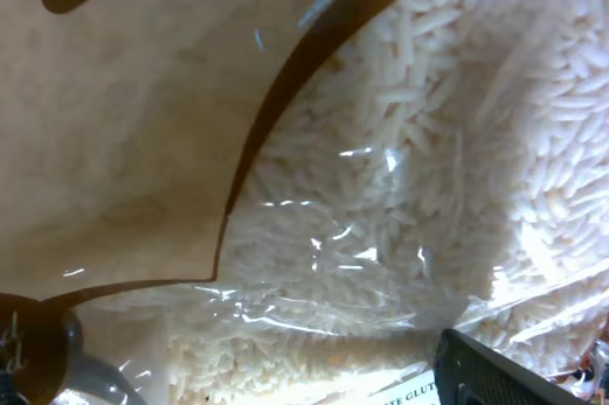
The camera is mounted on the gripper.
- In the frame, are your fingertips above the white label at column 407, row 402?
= yes
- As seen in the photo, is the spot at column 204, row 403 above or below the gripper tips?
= below
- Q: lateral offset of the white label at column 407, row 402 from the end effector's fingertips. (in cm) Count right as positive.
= 4.1
